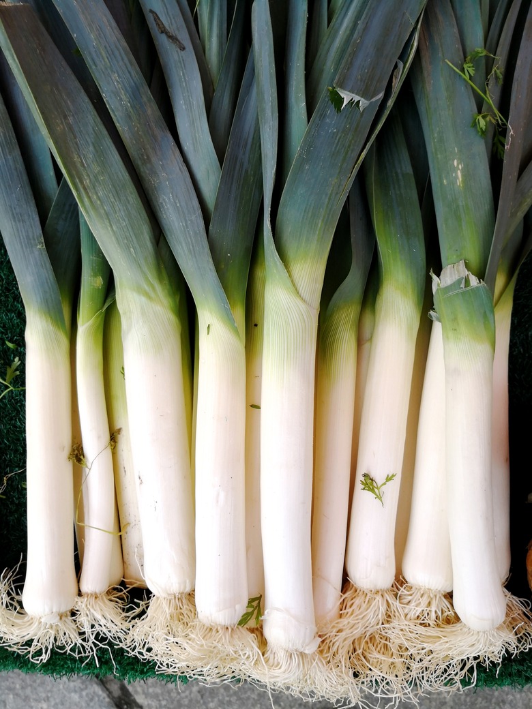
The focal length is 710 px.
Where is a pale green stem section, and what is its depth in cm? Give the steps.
Position in the image: (288, 466)
Edges: (274, 273), (288, 648)
Size in pixels = sqrt((288 - 274)^2 + (648 - 273)^2) = 375 px
Physical size ≈ 25.0 cm
Depth = focal length * physical size / size in pixels = 710 * 25.0 / 375 = 47.3 cm
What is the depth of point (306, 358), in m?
0.472
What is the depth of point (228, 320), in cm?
47.2
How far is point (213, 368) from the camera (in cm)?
47.7
